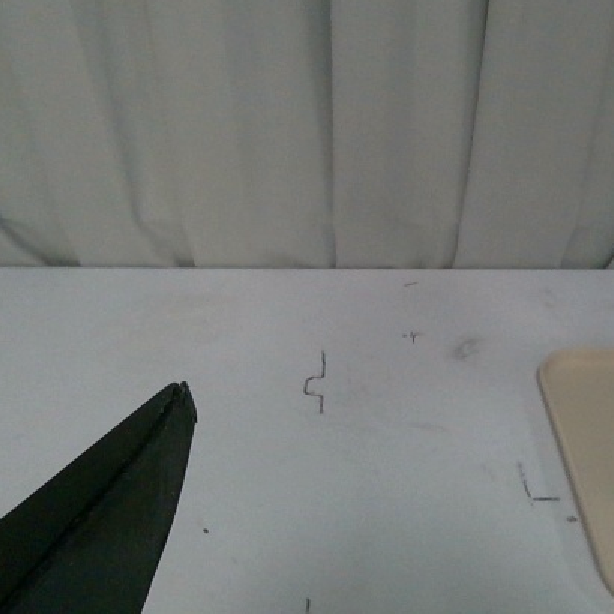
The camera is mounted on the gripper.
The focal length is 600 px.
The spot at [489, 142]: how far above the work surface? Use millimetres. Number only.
146
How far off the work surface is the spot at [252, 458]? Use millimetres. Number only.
0
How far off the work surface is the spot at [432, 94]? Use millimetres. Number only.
188
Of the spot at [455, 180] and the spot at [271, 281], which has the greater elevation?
spot at [455, 180]
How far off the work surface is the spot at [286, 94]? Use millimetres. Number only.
187
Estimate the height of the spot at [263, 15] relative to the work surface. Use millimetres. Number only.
249
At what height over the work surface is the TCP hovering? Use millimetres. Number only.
255
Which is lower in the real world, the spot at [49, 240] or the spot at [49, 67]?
spot at [49, 240]
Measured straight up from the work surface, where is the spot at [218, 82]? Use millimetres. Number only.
197
